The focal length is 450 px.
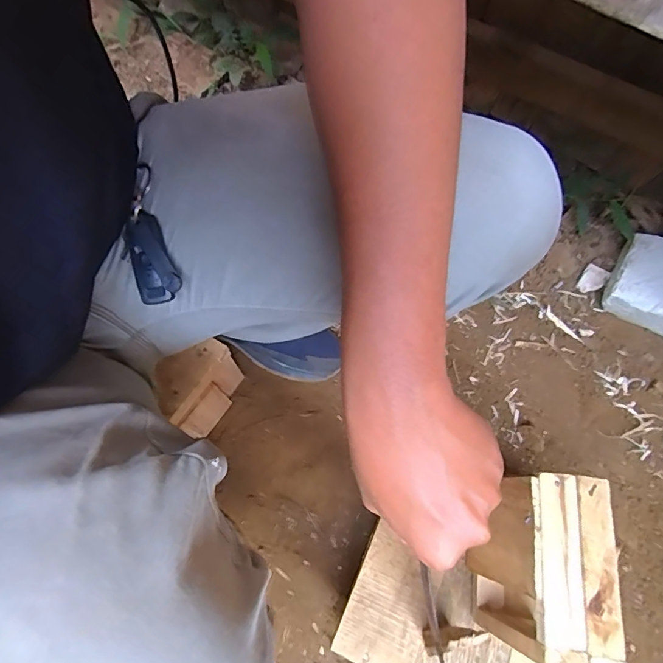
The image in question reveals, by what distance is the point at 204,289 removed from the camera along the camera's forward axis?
1.243 feet

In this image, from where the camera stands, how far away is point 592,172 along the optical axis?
84.6 cm

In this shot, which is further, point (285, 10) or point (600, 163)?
point (285, 10)

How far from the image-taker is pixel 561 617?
0.35 metres

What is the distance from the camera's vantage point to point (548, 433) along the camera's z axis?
27.14 inches

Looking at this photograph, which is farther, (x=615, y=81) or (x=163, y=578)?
(x=615, y=81)

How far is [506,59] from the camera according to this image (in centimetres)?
68.1

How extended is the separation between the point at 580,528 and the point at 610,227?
616 mm

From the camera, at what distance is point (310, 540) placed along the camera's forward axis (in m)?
0.60

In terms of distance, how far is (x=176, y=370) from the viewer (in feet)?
1.71

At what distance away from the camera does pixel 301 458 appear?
0.62 meters

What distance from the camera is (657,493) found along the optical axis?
0.67 m

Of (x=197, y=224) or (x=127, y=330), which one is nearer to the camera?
(x=197, y=224)

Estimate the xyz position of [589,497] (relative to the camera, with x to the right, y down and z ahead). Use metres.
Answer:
(0.227, 0.146, 0.392)

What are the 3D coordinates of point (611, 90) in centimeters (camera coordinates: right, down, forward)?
(39.5, -34.0, 62.8)

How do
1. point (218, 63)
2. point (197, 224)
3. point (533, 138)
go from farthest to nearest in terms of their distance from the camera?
1. point (218, 63)
2. point (197, 224)
3. point (533, 138)

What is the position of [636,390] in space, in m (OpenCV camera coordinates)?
(0.490, 0.095, 0.716)

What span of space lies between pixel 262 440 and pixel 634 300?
643 mm

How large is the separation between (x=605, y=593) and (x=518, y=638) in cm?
8.3

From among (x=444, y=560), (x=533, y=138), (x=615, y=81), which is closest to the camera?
(x=444, y=560)

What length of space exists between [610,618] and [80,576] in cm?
39.5

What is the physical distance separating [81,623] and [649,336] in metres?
0.90

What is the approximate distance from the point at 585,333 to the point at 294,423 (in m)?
0.52
